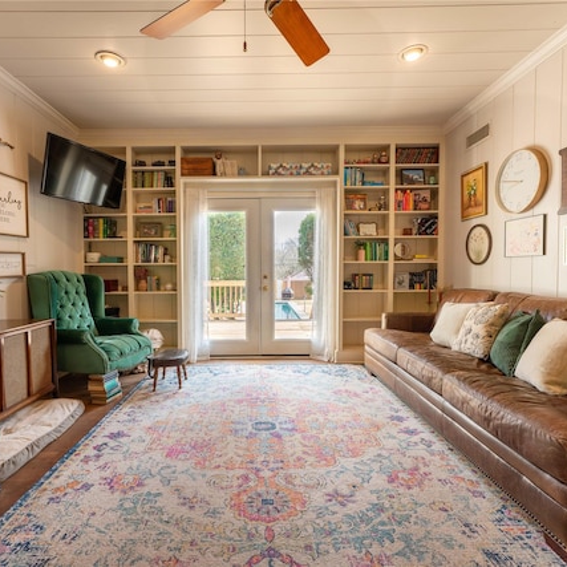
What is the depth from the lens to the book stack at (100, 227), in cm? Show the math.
Edge pixels: (83, 227), (117, 227)
True span across the view ≈ 40.6 cm
Span in the image = 117 - 83 = 34 px
Focal length ≈ 360 px
Depth = focal length * true span / span in the image = 360 * 40.6 / 34 = 429.9 cm
